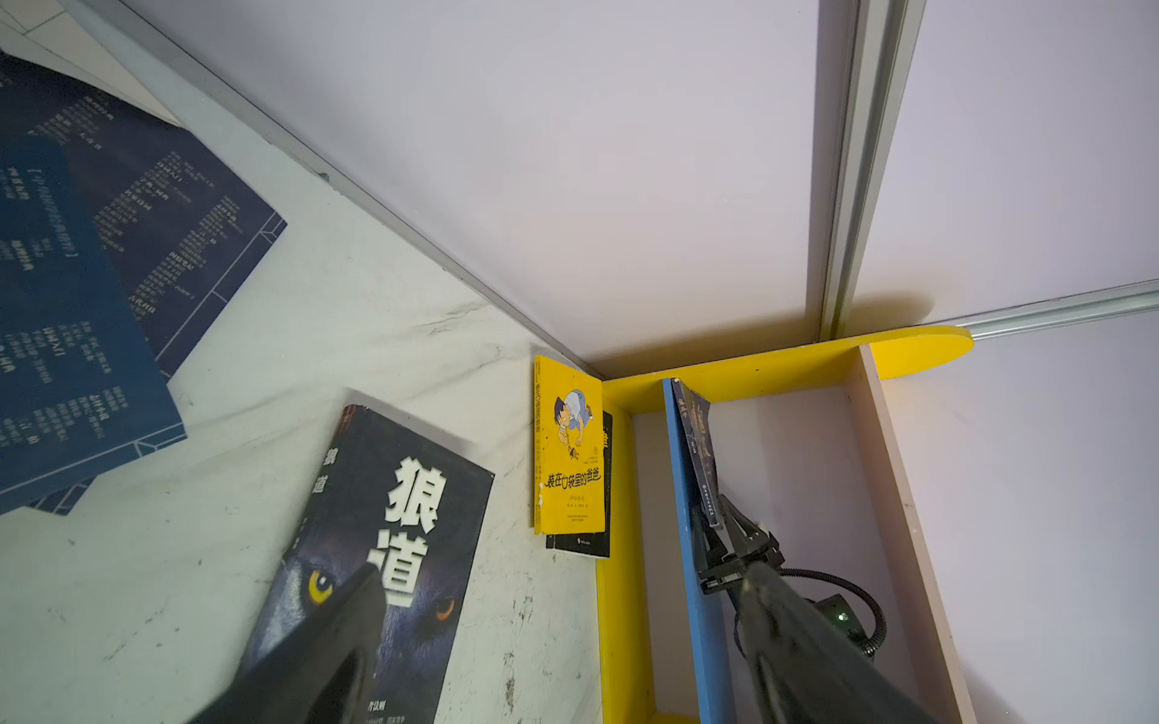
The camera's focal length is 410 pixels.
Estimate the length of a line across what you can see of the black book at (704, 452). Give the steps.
Physical size: about 20.5 cm
Edge pixels: (689, 388), (722, 525)
Apparent size = sqrt((722 - 689)^2 + (525 - 388)^2) = 141 px
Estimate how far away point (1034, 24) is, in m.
0.26
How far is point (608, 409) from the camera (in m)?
0.76
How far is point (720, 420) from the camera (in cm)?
78.4
